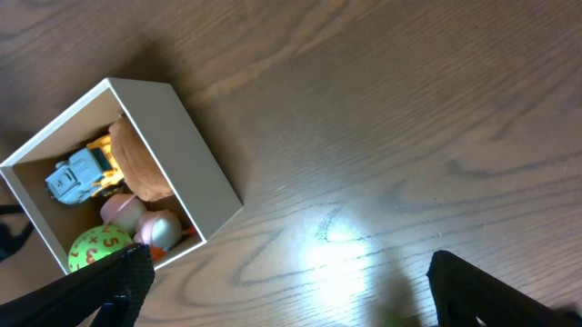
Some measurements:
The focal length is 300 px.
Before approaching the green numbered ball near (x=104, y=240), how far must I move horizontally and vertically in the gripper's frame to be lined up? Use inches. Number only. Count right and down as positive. -8.4, 5.9
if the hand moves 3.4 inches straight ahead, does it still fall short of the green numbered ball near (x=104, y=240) yes
